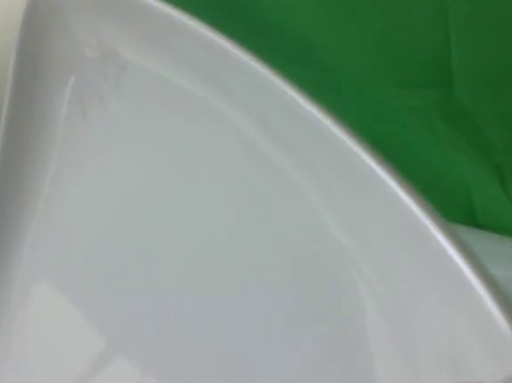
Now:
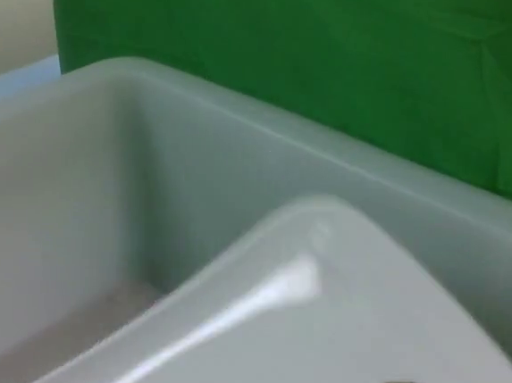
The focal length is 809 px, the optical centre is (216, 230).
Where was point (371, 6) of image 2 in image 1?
[334, 83]
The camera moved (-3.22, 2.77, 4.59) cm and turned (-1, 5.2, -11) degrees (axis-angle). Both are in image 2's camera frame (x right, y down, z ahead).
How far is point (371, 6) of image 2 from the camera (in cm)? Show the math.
Match in image 1: (334, 83)
Lens distortion: small
Corrected for the turn = (334, 83) rotated by (1, -5.2, 11) degrees = (287, 88)
Shift in x = 287 - 371 = -84 px
Pixels from centre = 287 - 216 = 71 px
Depth = (focal length * move right - pixels from centre * move ahead) / shift = (809 * (-3.22) - 71 * 4.59) / (-84) = (-2604.98 - 325.89) / (-84) = -2930.87 / (-84) = 34.9 cm
